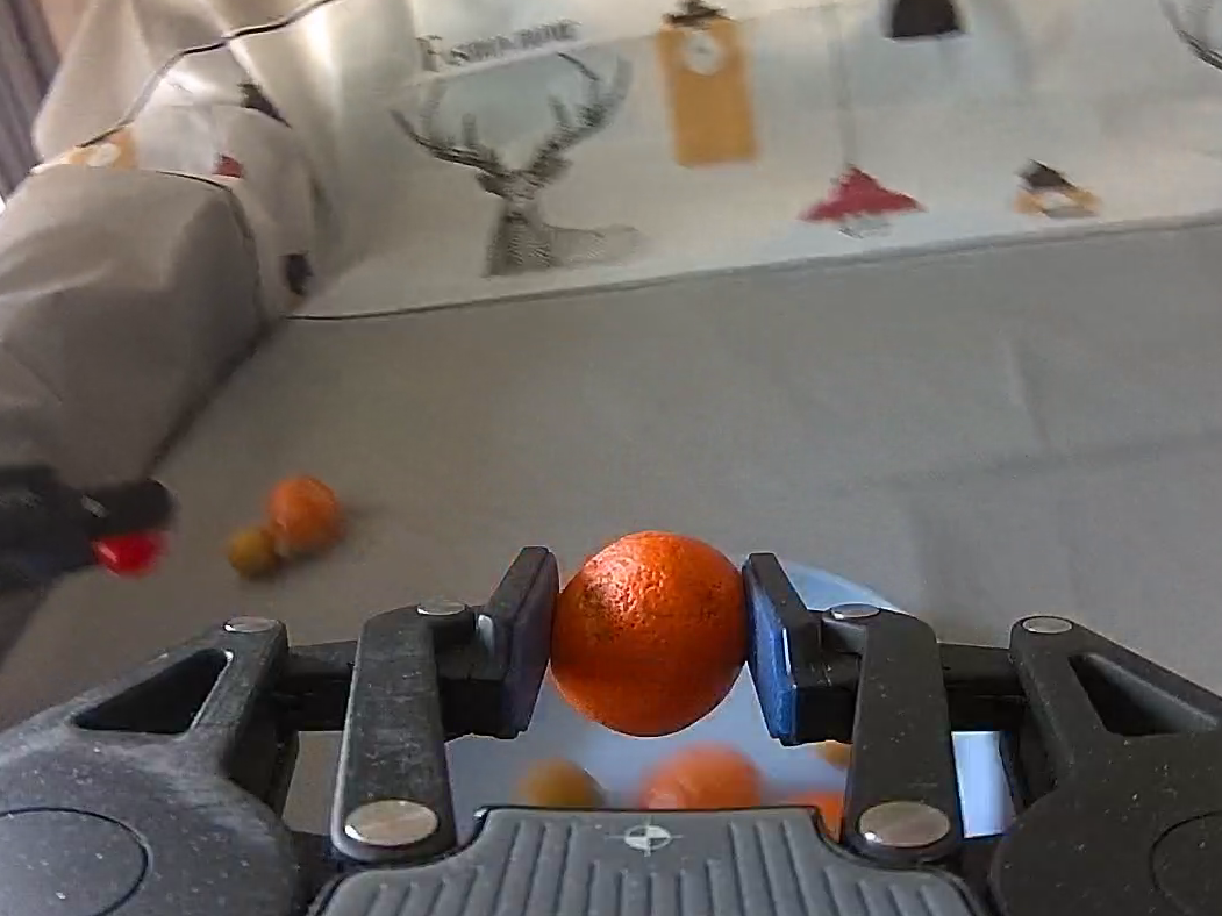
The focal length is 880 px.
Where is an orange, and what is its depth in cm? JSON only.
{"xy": [648, 644], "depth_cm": 12.5}
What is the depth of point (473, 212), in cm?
67.5
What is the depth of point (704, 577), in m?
0.131
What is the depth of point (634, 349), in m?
0.515
